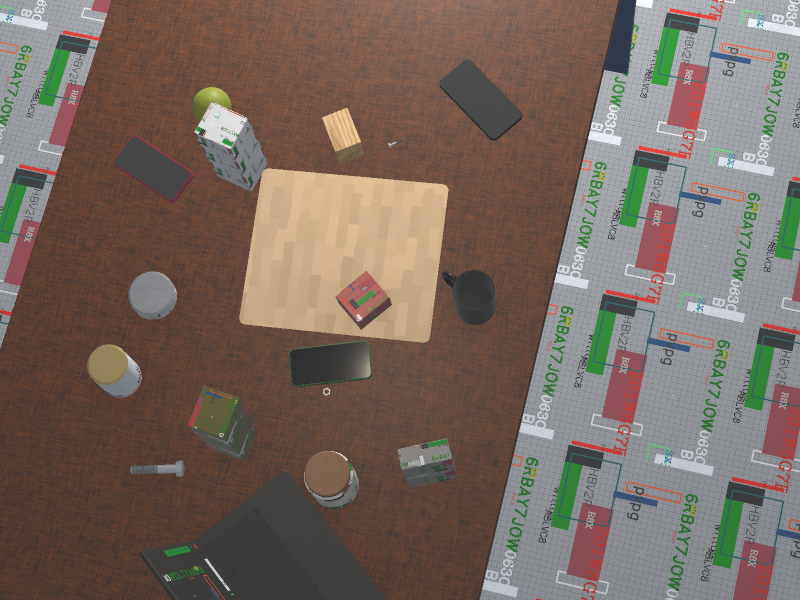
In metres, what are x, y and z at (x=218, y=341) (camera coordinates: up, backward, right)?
(-0.076, -3.067, -0.333)

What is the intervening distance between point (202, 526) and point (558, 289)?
1189 millimetres

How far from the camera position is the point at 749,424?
3702mm

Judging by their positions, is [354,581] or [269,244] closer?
[354,581]

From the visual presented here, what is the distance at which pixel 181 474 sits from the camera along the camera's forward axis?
2987mm

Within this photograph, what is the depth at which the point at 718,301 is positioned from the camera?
12.417 feet

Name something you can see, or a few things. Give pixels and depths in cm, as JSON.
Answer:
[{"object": "jar", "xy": [331, 479], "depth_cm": 285.7}, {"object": "block", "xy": [343, 136], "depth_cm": 308.8}]

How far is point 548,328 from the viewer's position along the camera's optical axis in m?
3.80

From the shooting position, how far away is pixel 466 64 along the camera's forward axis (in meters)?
3.17

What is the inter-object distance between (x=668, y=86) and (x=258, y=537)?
1.61 metres

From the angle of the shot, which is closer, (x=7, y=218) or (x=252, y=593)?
(x=252, y=593)

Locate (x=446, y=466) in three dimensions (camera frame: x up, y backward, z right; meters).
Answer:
(-0.283, -2.840, 0.079)

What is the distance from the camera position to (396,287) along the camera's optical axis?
306.7 cm

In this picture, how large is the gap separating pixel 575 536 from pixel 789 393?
574 millimetres

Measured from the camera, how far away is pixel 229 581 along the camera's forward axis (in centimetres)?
293.2

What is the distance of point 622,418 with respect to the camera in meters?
3.73

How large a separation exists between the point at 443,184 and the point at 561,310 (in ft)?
2.59

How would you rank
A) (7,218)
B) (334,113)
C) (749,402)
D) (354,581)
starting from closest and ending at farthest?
(354,581), (334,113), (749,402), (7,218)
